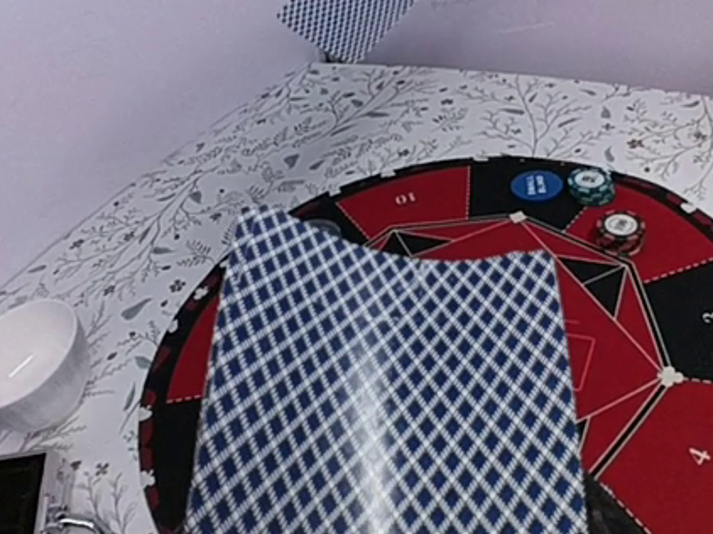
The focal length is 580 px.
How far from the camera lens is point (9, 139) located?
1.821 feet

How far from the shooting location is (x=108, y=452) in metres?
0.386

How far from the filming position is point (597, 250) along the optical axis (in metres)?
0.431

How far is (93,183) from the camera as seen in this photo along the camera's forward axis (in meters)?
0.663

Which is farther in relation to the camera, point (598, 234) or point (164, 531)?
point (598, 234)

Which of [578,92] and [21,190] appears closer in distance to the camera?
[21,190]

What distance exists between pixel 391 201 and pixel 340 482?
47.7cm

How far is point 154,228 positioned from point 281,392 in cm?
56.9

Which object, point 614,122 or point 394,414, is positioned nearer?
point 394,414

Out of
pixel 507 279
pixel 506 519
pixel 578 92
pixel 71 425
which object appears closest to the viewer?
pixel 506 519

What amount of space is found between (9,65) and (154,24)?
0.681 ft

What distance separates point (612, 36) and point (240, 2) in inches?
20.86

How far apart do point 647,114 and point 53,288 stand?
0.683 meters

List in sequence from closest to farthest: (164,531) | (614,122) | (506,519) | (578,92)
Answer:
(506,519) → (164,531) → (614,122) → (578,92)

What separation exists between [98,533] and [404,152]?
0.470m

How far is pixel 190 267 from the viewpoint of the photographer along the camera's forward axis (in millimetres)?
537

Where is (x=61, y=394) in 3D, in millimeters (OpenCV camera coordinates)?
(-214, 96, 377)

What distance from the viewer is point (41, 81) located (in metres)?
0.567

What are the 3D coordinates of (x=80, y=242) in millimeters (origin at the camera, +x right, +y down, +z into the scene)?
(-323, -23, 623)

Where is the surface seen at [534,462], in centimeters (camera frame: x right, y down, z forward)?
(2.5, 2.9, 7.8)

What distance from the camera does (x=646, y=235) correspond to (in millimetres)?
429

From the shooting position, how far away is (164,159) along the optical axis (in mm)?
742

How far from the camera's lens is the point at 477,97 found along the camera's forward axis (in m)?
0.688
